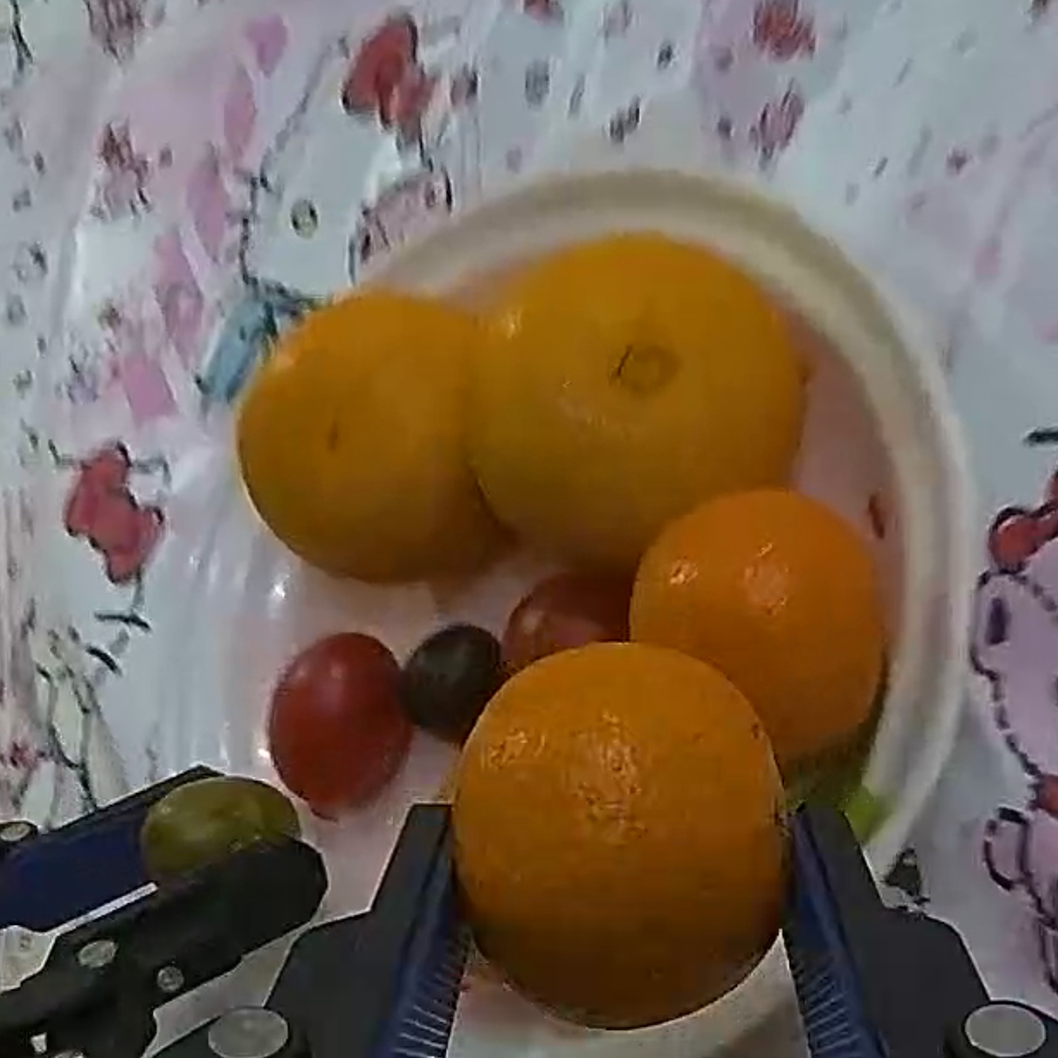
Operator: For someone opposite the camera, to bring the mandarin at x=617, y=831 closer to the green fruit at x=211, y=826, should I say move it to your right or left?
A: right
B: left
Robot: A
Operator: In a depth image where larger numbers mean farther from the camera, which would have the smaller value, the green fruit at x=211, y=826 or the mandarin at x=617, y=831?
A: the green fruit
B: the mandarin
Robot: B
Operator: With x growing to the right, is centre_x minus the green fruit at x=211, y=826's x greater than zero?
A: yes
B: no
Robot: A
